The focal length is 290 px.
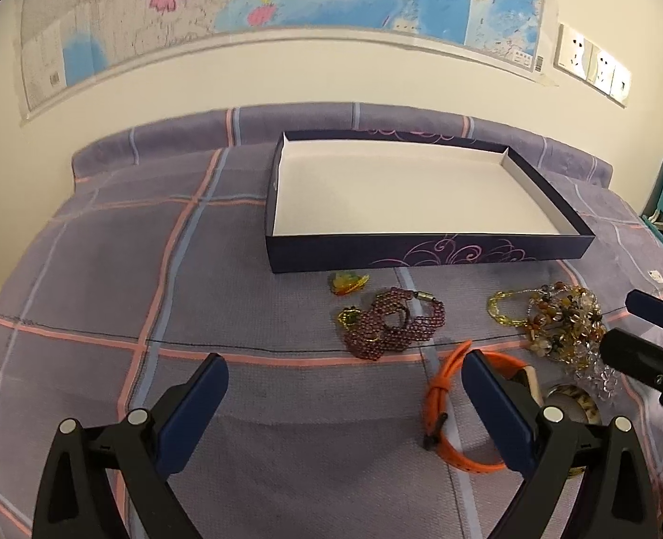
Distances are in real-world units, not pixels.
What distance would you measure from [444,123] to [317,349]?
366 millimetres

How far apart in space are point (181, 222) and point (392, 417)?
21.5 centimetres

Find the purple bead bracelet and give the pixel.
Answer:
(390, 326)

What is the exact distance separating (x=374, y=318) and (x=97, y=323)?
18.7 centimetres

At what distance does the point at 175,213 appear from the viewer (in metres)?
0.231

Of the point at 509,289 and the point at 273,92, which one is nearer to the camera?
the point at 509,289

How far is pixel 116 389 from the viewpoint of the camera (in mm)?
123

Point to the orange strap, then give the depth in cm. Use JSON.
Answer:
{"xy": [442, 393], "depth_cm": 12.2}

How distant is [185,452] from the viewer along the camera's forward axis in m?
0.066

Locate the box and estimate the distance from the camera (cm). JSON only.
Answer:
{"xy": [437, 253], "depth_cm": 19.1}

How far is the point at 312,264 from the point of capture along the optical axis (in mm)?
188

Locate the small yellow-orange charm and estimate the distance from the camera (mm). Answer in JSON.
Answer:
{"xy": [348, 282], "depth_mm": 177}

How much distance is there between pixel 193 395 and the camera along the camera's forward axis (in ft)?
0.258

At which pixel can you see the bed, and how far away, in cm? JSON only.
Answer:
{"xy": [106, 270], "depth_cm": 18.3}

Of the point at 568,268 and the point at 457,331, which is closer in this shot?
the point at 457,331

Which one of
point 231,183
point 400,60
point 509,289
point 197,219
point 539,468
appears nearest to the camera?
point 539,468

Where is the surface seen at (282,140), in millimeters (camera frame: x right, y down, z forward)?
(-54, -138, 288)

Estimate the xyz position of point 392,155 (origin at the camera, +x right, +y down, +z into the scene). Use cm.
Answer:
(7.0, -13.2, 31.2)

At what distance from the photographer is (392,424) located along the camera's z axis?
12.5 cm

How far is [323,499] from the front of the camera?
98mm

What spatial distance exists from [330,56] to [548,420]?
415 millimetres

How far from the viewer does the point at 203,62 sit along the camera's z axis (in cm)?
29.4
